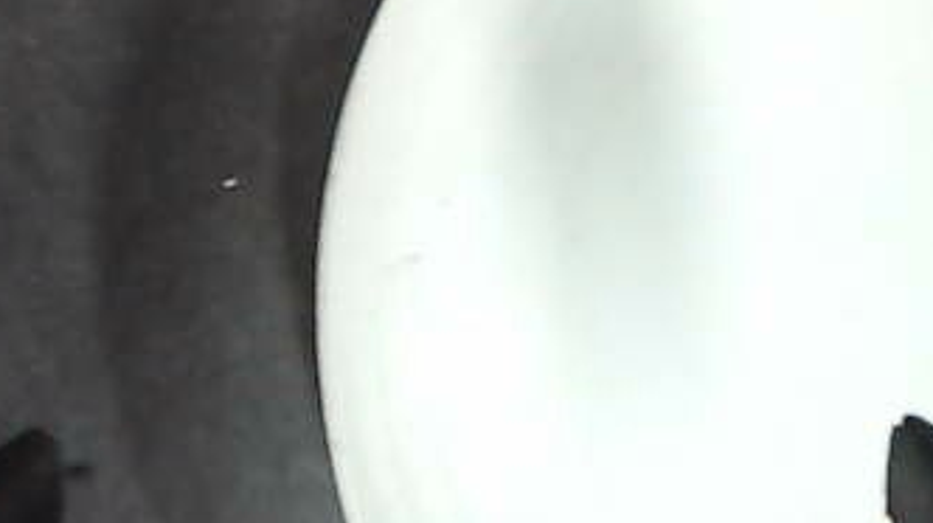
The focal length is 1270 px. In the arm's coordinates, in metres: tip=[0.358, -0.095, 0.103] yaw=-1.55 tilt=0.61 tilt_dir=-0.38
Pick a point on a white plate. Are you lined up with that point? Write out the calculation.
White plate: at (861, 66)
Spot straight below the gripper: (378, 445)
Gap right in the picture ≈ 0.089 m
Gap up in the picture ≈ 0.064 m
Picture right, in the arm's axes = (cos(yaw), sin(yaw)) = (cos(-1.55), sin(-1.55)) = (0.021, -1.000)
Picture up, in the arm's axes = (-sin(yaw), cos(yaw)) = (1.000, 0.021)
Move = gap right × picture right + gap up × picture up = 0.089 × (0.021, -1.000) + 0.064 × (1.000, 0.021) = (0.066, -0.088) m
Target = tip + move = (0.358, -0.095) + (0.066, -0.088) = (0.424, -0.183) m
Distance to move = √(0.066² + (-0.088)²) = 0.110 m
Lined up (within 0.02 m)? 0.110 ≥ 0.02, so no
